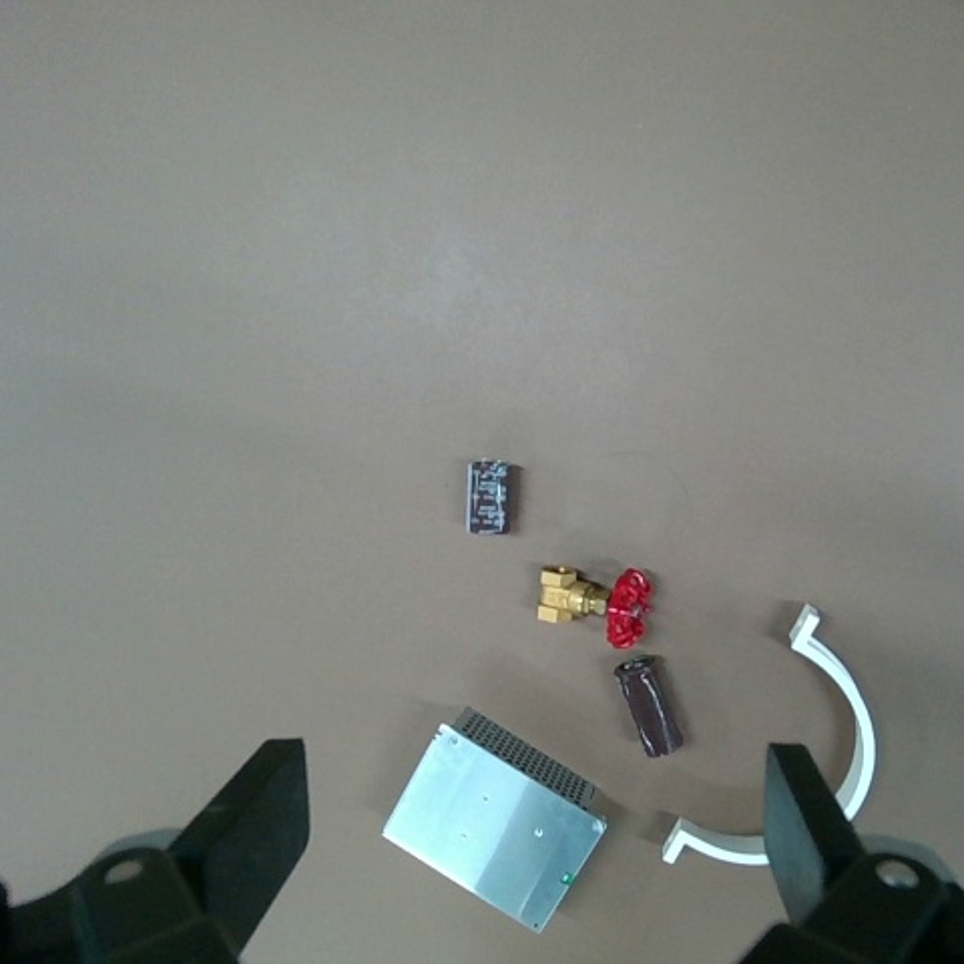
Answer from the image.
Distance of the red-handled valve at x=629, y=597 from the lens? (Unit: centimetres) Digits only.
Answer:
49.4
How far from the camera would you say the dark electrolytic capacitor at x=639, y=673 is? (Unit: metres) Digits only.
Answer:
0.516
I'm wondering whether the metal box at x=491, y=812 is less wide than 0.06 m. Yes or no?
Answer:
no
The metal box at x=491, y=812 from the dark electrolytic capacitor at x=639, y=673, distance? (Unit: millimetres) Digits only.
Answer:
139
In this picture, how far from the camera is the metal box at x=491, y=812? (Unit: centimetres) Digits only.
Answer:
52.6
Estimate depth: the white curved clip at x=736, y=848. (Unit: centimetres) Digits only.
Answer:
52.1
